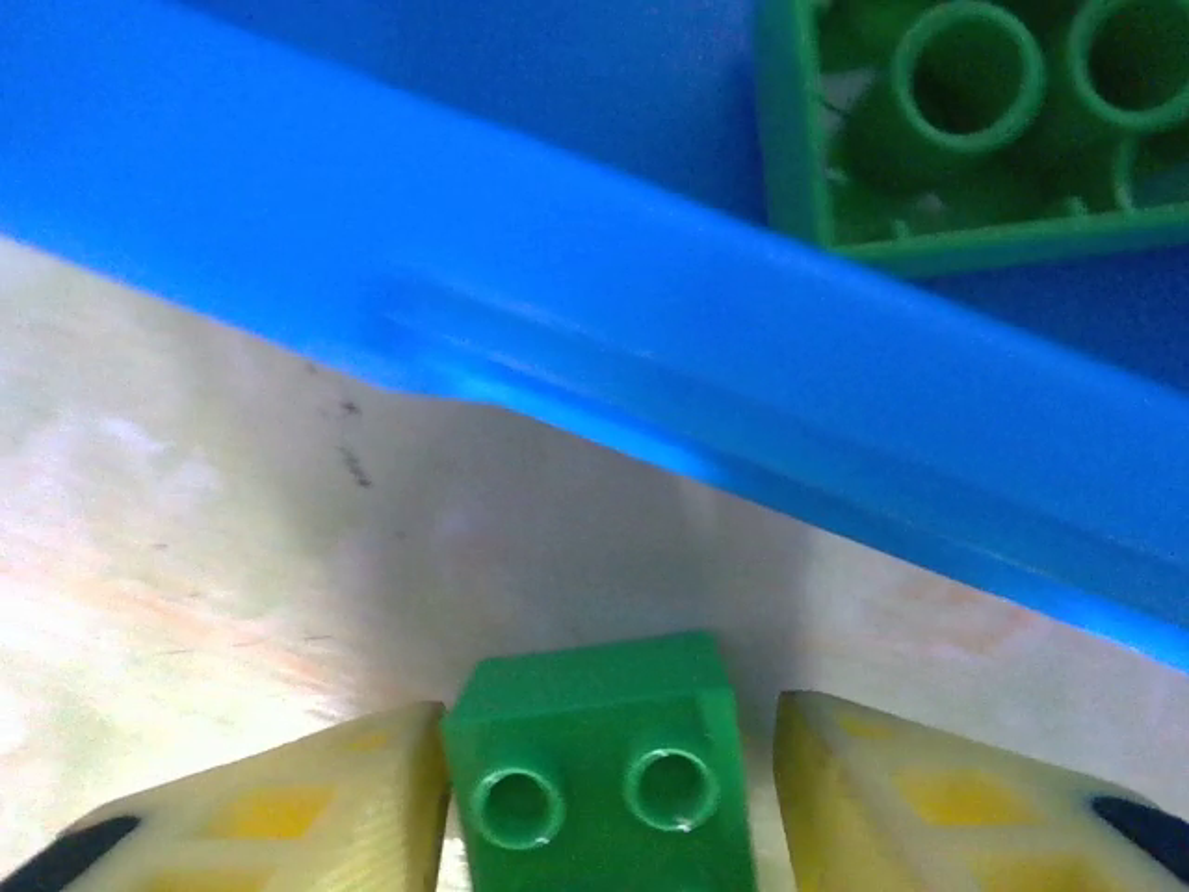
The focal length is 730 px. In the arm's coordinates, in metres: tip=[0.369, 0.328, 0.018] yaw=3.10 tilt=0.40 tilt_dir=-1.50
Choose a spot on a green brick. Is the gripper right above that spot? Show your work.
Green brick: pixel (595, 783)
Going straight down, the gripper lands at: (613, 730)
Offset right in the picture ≈ -0.001 m
Offset up in the picture ≈ 0.002 m
Picture right, in the arm's axes = (cos(yaw), sin(yaw)) = (cos(3.10), sin(3.10)) = (-0.999, 0.042)
Picture up, in the arm's axes = (-sin(yaw), cos(yaw)) = (-0.042, -0.999)
Move = offset right * picture right + offset up * picture up = -0.001 * (-0.999, 0.042) + 0.002 * (-0.042, -0.999) = (0.001, -0.002) m
Target = tip + move = (0.369, 0.328) + (0.001, -0.002) = (0.370, 0.326) m
Distance to move = sqrt(0.001^2 + (-0.002)^2) = 0.002 m
Lined up (within 0.02 m)? 0.002 < 0.02, so yes
